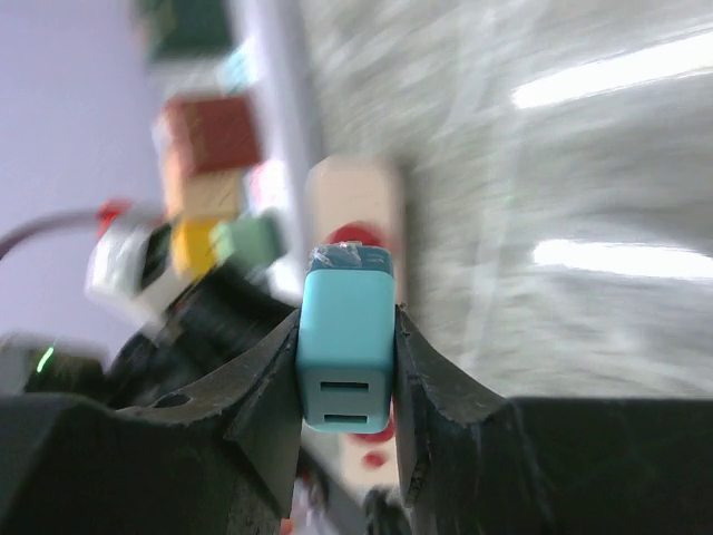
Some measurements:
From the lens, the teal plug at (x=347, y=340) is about 11.8 centimetres away.
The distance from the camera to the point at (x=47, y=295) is 72.9 centimetres.
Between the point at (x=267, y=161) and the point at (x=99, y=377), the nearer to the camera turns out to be the point at (x=99, y=377).
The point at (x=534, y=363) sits 20.9 centimetres from the camera.
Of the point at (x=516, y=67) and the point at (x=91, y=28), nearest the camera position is the point at (x=516, y=67).
